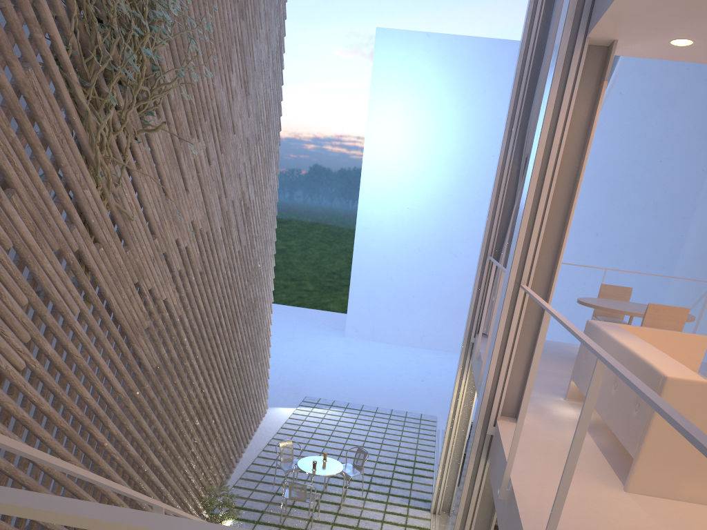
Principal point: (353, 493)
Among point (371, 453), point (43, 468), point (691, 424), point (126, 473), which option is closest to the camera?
point (691, 424)

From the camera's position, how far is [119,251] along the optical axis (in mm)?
2141

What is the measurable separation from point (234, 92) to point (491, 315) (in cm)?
204

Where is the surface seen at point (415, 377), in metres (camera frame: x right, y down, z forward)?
(0.90, -1.66, 8.16)

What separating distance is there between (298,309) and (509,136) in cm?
939

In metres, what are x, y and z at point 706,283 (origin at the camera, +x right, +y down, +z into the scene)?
(2.85, -1.69, 4.59)

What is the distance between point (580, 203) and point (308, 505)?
7.49 meters

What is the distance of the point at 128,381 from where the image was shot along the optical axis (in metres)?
2.36

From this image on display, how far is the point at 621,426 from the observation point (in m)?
1.79

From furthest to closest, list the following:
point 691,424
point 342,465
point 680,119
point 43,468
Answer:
1. point 680,119
2. point 342,465
3. point 43,468
4. point 691,424

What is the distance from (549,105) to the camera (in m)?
1.71

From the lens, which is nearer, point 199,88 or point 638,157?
point 199,88

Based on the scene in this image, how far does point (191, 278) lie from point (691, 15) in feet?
7.73

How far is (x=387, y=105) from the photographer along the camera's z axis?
8566 mm

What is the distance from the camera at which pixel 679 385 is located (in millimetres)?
1518

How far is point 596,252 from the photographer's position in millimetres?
8977

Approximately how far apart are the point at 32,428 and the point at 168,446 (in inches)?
51.7

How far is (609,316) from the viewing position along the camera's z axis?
362 cm

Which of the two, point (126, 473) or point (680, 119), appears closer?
point (126, 473)

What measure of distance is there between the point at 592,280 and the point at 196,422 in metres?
8.05

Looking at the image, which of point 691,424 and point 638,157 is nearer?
point 691,424

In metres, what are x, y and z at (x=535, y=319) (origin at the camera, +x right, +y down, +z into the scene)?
(0.65, -0.62, 2.04)

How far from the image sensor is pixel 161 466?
2870 millimetres
